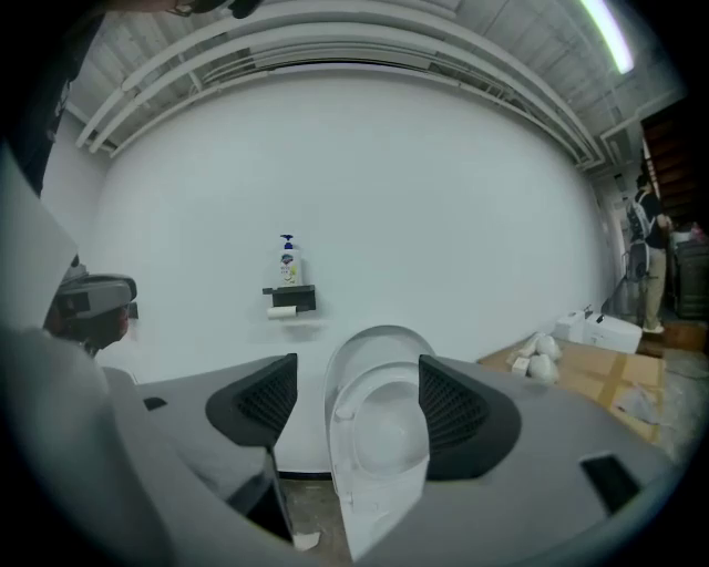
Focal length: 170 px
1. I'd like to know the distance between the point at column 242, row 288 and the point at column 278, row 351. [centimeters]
Estimated: 30.7 centimeters.
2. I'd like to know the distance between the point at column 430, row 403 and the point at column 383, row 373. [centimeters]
Estimated: 36.9 centimeters.
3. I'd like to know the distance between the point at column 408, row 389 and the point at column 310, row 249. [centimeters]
Estimated: 62.1 centimeters.
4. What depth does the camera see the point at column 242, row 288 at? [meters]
0.623 meters.
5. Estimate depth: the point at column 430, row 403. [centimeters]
Depth: 7.3 centimeters.
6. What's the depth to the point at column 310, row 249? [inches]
About 26.2 inches.
